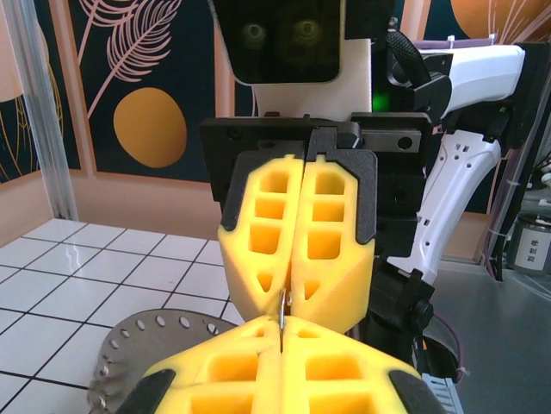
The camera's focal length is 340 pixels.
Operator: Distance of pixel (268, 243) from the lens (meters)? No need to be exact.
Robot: Looks like 0.11 meters.
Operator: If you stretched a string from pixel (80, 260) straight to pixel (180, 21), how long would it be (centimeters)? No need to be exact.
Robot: Roughly 51 centimeters.
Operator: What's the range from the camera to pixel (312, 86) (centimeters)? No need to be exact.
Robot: It's roughly 15 centimeters from the lens.
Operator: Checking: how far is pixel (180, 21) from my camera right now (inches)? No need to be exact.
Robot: It's roughly 26 inches from the lens.
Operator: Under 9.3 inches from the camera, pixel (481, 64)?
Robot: Nope
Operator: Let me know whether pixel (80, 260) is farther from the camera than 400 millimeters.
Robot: Yep
